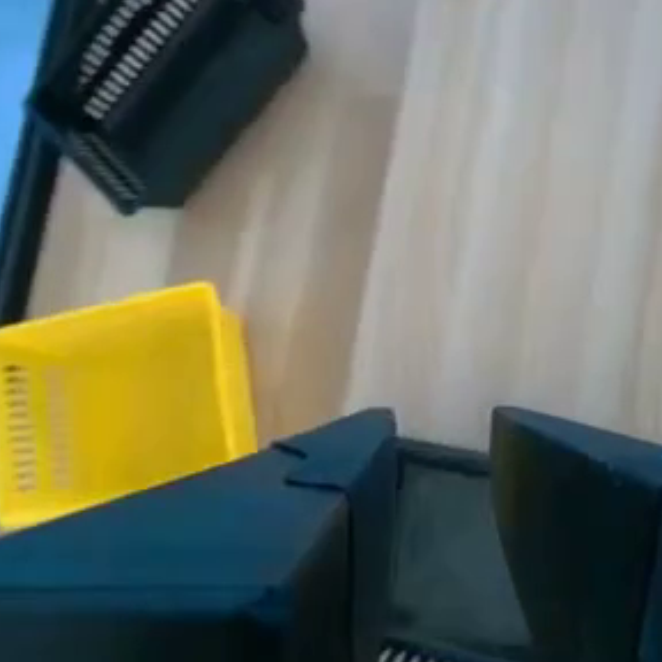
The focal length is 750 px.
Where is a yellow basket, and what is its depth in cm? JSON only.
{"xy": [120, 414], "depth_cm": 46.5}
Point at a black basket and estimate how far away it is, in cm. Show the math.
Position in the image: (187, 54)
Endpoints: (100, 14), (242, 128)
Size in pixels = sqrt((242 - 100)**2 + (128 - 14)**2) = 182 px
True size ~ 11.7 cm
Depth = focal length * true size / size in pixels = 750 * 11.7 / 182 = 48.2 cm
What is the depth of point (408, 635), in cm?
35.7
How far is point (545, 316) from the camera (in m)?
0.37
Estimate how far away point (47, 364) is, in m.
0.46
